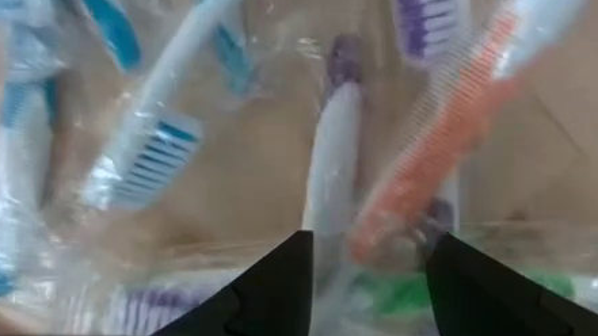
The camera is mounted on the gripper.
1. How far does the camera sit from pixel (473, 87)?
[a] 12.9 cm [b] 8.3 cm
b
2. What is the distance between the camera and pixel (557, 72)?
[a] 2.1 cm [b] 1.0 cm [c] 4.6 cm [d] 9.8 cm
d
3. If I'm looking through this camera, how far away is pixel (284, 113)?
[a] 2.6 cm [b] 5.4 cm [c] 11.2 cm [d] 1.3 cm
c
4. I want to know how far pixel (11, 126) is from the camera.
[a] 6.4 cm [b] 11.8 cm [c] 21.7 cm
b
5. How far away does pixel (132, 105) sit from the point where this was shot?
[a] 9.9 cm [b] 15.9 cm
a
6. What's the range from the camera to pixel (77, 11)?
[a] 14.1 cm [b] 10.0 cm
b
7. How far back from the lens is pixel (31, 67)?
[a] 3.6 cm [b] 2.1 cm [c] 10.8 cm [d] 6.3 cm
c
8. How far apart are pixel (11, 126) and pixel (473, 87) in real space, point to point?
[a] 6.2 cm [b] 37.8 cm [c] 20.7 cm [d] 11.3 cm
d
